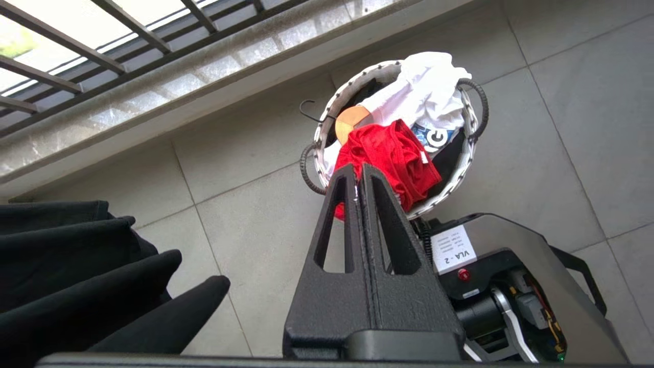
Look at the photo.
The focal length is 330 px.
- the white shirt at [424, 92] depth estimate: 0.750 meters.
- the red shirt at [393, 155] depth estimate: 0.691 meters.
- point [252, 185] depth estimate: 1.187 meters.
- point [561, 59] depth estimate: 1.070 meters.
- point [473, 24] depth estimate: 1.090 meters.
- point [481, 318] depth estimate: 0.872 meters.
